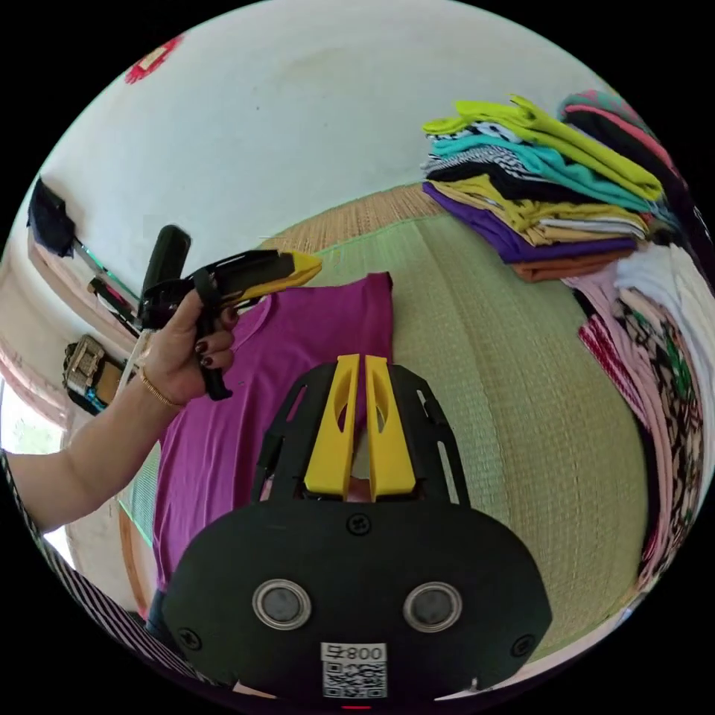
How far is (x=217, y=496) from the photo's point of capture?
265 mm

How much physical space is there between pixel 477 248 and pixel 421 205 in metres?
0.261

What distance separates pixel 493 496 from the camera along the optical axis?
0.155 metres

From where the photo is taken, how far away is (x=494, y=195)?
0.200 metres

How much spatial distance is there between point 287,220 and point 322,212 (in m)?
0.139

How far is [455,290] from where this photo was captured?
0.934 feet

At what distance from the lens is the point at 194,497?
0.281m

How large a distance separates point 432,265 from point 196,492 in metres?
0.619

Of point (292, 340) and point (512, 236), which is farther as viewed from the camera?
point (292, 340)

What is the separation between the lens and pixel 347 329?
32.7cm

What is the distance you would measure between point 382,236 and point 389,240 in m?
0.030

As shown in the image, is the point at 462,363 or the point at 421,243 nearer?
the point at 462,363

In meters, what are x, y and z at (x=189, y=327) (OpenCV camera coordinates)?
(-0.152, -0.031, 0.146)

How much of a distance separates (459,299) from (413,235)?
0.208 meters

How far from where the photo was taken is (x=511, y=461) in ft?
0.537

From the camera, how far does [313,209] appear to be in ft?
2.063

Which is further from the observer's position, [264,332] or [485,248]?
[264,332]

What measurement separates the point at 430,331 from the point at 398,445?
22.6 centimetres

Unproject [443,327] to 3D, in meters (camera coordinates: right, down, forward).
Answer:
(0.112, -0.047, 0.265)

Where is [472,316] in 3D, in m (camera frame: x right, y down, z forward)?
(0.152, -0.063, 0.255)

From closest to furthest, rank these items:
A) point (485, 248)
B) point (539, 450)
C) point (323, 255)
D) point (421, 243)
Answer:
point (539, 450), point (485, 248), point (421, 243), point (323, 255)

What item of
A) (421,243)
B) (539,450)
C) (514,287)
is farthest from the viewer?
(421,243)

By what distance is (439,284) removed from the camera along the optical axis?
0.301m
